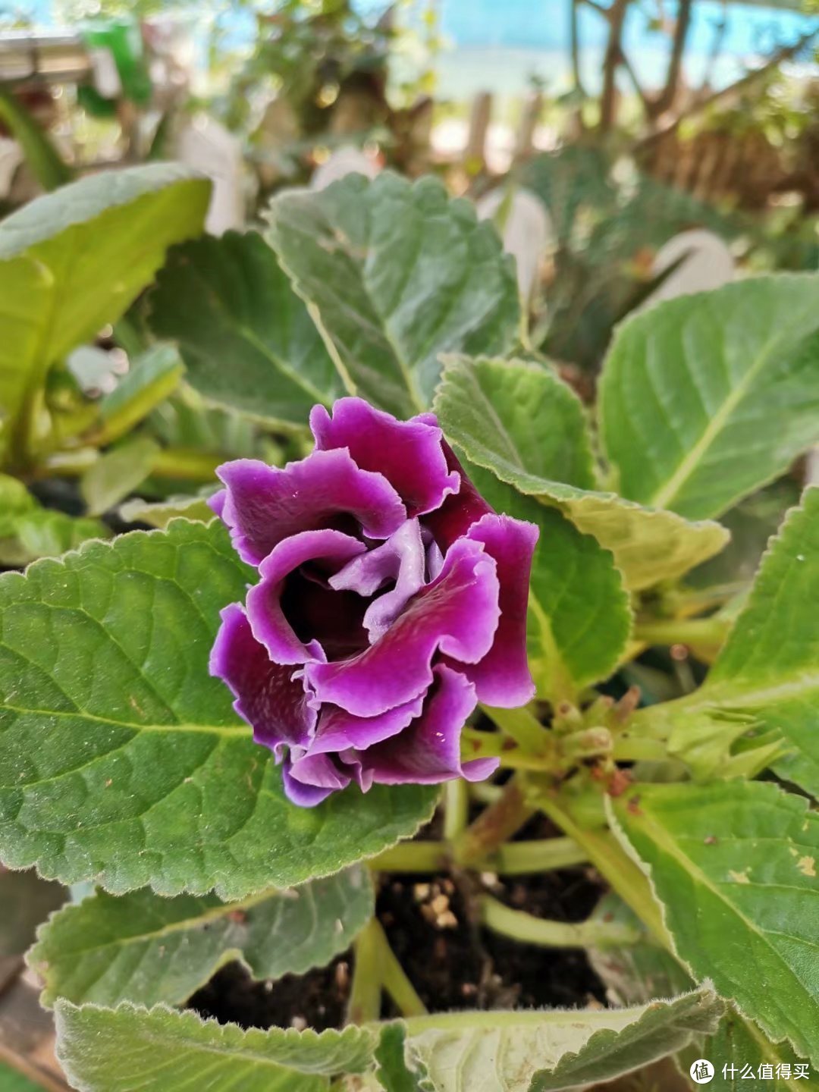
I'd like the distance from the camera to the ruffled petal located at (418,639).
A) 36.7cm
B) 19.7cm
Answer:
B) 19.7cm
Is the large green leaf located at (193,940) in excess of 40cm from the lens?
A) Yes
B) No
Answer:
B) No
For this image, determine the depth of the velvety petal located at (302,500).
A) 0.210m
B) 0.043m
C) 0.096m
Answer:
A) 0.210m
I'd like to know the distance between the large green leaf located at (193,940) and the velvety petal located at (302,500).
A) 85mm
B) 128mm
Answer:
B) 128mm
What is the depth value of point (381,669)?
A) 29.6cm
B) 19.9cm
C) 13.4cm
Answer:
B) 19.9cm
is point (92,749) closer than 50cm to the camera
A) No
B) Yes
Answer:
B) Yes
